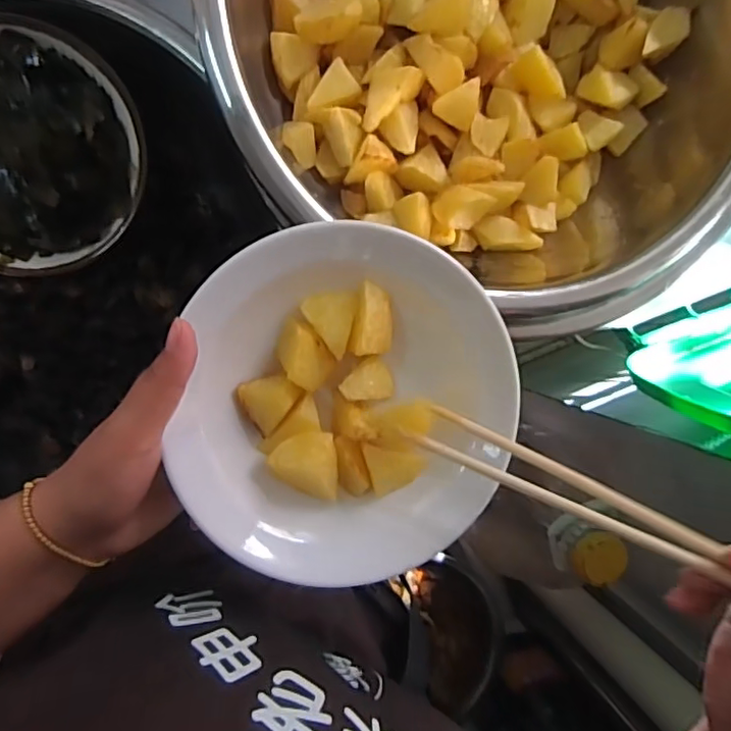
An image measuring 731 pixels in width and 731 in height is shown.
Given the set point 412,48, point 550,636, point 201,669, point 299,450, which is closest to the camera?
point 201,669

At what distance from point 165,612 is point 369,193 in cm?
31.5

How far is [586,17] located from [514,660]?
1131mm

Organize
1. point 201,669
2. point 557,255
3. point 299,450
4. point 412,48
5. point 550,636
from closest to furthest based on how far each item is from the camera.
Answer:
point 201,669
point 299,450
point 412,48
point 557,255
point 550,636

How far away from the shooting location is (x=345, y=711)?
0.26 m

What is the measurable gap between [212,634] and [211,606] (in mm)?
26

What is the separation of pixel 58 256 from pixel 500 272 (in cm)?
35.9

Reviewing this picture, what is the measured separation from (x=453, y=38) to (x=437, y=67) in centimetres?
2.7

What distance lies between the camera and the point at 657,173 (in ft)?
1.73

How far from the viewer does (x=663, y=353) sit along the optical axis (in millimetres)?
857

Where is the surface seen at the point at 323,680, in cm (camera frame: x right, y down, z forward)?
(-1.9, 14.1, 26.4)

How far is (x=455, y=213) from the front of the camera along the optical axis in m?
0.43

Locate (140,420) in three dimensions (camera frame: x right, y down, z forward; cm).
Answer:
(-9.5, 2.3, 24.7)

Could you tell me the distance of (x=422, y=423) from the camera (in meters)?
0.29

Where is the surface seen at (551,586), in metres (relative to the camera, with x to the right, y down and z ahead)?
(0.358, 0.428, 1.157)

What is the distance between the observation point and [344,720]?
0.25 meters

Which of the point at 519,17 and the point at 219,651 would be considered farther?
the point at 519,17

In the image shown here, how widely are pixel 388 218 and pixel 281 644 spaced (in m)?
0.31

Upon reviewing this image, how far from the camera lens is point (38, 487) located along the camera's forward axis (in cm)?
26.7

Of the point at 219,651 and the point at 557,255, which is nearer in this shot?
the point at 219,651

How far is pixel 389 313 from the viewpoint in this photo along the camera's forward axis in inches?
11.78

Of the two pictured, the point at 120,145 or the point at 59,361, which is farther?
the point at 59,361

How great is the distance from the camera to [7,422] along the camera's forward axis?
1.699 feet
